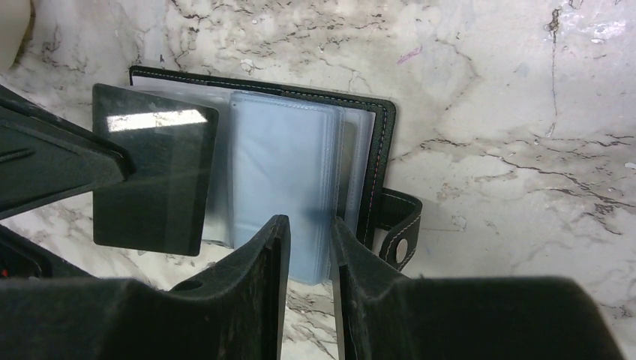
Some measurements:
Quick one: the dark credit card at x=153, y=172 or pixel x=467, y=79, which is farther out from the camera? The dark credit card at x=153, y=172
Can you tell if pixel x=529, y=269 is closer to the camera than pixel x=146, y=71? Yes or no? Yes
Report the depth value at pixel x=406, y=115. Approx. 0.143 m
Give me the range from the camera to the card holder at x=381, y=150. Approx. 0.147 m
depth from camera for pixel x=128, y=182 Approx. 0.159 m
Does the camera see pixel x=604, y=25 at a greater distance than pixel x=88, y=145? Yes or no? No
